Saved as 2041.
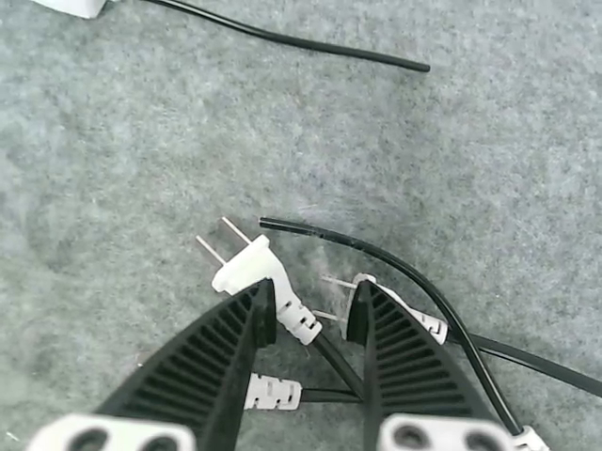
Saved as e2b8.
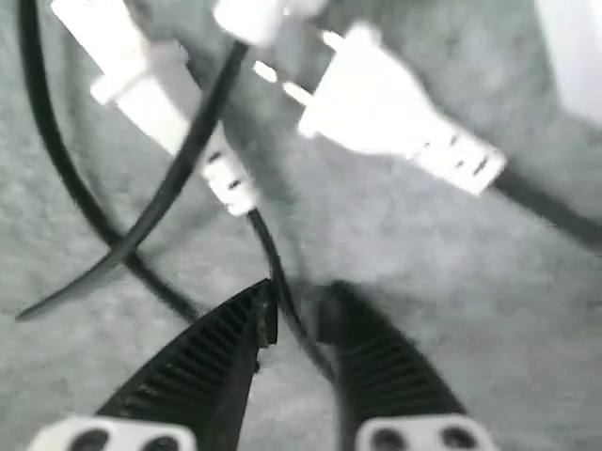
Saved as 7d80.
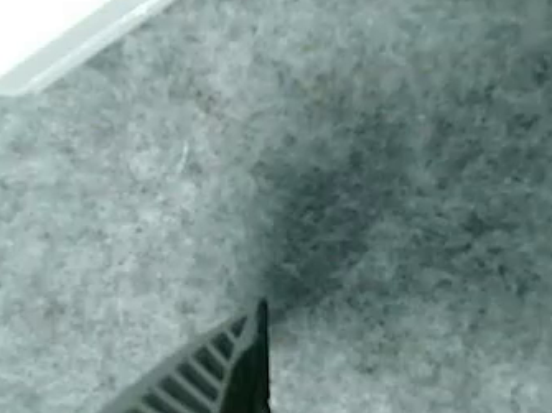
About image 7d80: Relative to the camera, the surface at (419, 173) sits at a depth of 14 centimetres.
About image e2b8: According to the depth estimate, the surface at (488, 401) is 13 centimetres from the camera.
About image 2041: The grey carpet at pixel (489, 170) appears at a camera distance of 19 centimetres.
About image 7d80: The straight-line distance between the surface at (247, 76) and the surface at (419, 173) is 4 centimetres.
